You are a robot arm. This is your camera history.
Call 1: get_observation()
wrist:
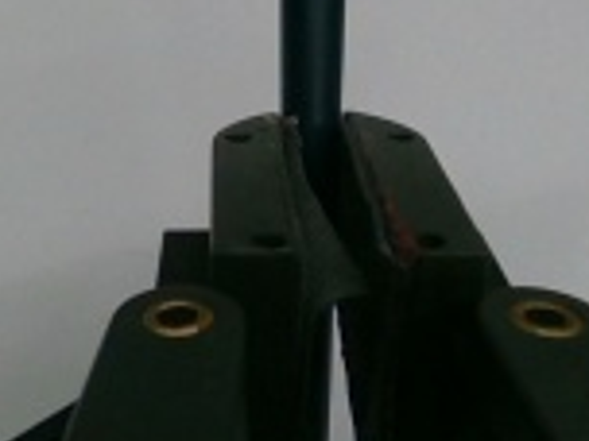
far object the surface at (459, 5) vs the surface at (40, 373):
surface at (459, 5)
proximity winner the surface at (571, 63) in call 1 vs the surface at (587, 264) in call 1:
surface at (587, 264) in call 1
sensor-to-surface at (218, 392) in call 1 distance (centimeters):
6.2
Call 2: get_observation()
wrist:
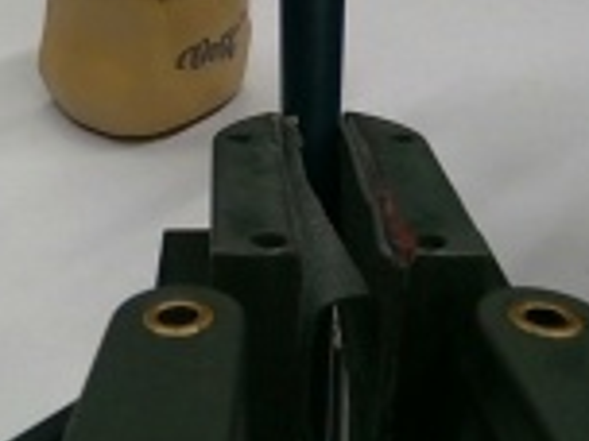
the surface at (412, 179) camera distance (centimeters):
8.6
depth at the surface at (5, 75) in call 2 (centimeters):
34.8
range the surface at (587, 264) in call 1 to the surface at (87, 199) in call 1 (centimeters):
9.9
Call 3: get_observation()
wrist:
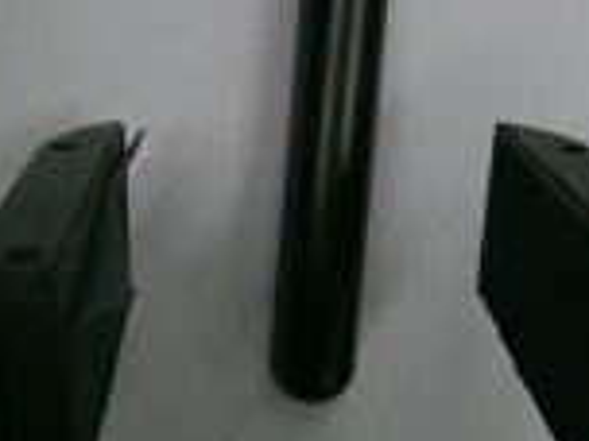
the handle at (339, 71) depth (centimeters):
10.8
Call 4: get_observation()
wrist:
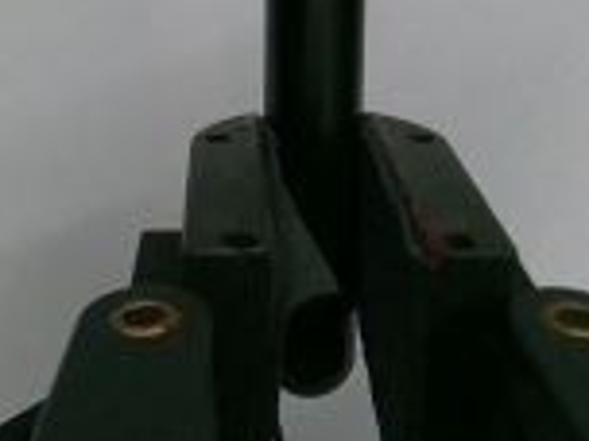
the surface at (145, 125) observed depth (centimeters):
15.2
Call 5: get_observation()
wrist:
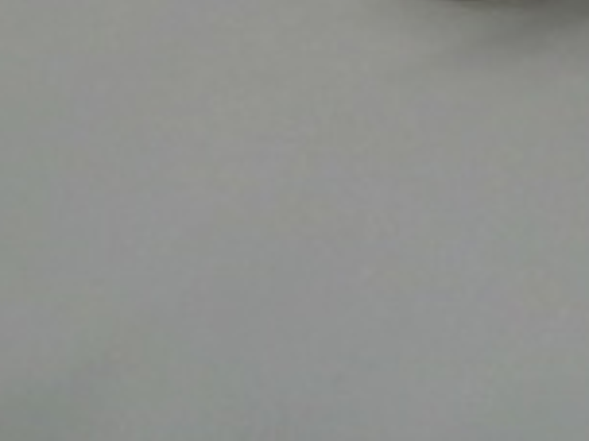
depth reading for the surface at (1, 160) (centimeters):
23.4
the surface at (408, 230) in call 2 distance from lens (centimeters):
8.0
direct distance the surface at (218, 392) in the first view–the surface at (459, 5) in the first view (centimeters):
16.6
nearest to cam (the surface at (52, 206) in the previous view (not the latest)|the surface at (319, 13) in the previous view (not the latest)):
surface at (319, 13) in the previous view (not the latest)
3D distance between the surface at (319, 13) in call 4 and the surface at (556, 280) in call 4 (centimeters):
8.2
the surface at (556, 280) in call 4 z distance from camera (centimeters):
14.8
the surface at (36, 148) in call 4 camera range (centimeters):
14.7
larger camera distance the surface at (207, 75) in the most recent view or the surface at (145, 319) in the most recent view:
surface at (207, 75) in the most recent view
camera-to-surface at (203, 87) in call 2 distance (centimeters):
31.5
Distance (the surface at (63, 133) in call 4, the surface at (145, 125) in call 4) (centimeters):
1.5
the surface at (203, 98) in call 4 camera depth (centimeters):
15.6
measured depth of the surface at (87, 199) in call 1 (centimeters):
16.4
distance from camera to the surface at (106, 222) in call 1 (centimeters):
16.2
